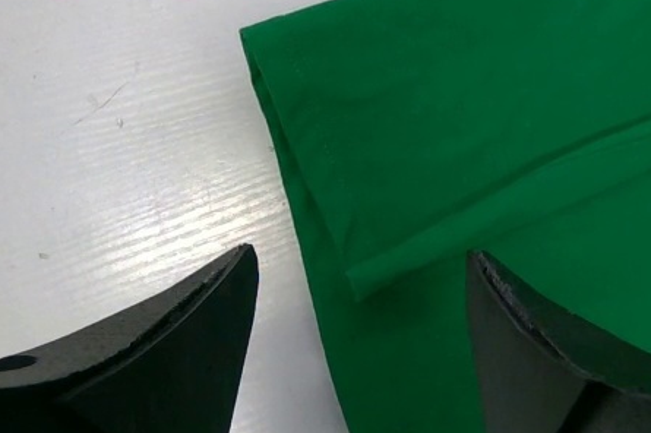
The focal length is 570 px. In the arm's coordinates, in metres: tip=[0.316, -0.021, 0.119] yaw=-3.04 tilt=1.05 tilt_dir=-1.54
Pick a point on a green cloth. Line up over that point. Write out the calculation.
Green cloth: at (606, 101)
Spot straight below the gripper: (338, 271)
Offset right in the image: about 0.128 m
Offset up in the image: about 0.084 m
Image right, in the arm's axes = (cos(yaw), sin(yaw)) = (cos(-3.04), sin(-3.04)) = (-0.995, -0.101)
Image up, in the arm's axes = (-sin(yaw), cos(yaw)) = (0.101, -0.995)
Move = offset right * image right + offset up * image up = 0.128 * (-0.995, -0.101) + 0.084 * (0.101, -0.995) = (-0.119, -0.097) m
Goal = tip + move = (0.316, -0.021) + (-0.119, -0.097) = (0.197, -0.118) m
Length of the move = sqrt((-0.119)^2 + (-0.097)^2) = 0.154 m
Lined up to begin with (within 0.02 m)? 0.154 >= 0.02, so no
